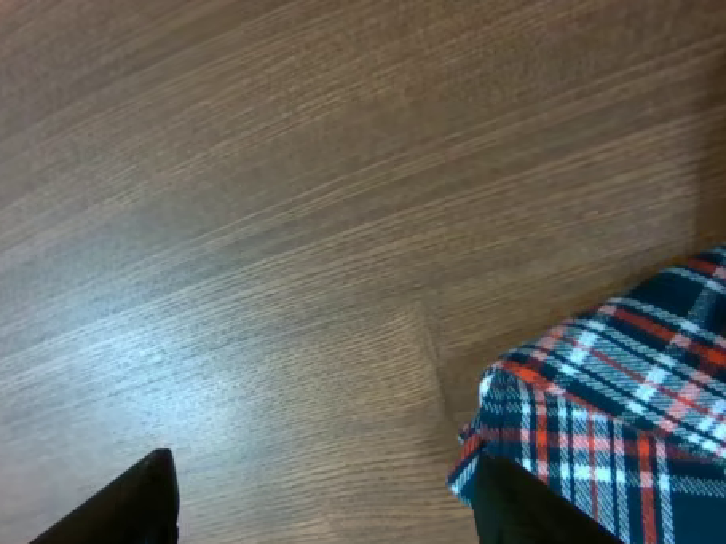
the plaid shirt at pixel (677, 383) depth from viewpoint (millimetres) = 188
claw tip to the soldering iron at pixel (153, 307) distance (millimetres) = not visible
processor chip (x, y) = processor chip not visible
